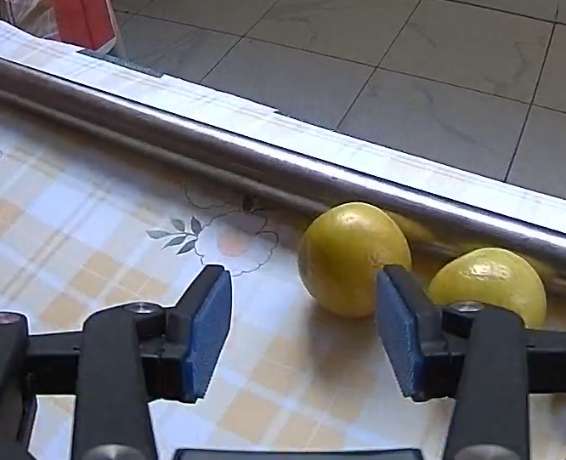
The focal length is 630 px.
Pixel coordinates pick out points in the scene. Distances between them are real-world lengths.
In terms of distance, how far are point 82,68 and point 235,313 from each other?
0.795 ft

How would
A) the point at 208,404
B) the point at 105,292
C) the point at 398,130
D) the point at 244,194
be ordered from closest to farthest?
the point at 208,404, the point at 105,292, the point at 244,194, the point at 398,130

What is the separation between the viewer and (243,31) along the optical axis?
50.49 inches

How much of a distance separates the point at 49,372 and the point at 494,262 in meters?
0.181

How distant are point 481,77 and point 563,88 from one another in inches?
6.18

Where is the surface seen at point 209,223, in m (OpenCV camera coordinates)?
(-0.036, -0.003, 0.315)

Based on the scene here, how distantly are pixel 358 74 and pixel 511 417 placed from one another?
1.130 meters

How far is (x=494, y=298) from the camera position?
0.225 meters

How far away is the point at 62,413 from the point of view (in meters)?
0.248

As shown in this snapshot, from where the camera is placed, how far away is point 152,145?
0.337 metres

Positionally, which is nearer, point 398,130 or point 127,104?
point 127,104

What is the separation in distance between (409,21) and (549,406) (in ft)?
3.754

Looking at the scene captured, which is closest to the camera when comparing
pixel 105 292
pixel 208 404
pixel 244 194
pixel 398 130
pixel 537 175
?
pixel 208 404

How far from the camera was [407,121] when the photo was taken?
1.057 m

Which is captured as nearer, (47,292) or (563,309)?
(563,309)

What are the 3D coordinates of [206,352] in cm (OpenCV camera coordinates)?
(-1.3, 2.2, 11.1)

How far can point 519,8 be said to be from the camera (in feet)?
3.924

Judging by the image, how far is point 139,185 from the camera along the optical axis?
337 millimetres

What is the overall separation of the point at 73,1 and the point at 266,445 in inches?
31.81

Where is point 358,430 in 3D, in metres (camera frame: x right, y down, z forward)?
(0.029, 0.079, 0.239)

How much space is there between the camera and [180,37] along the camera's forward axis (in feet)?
4.253

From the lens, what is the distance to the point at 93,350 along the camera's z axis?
8.6cm
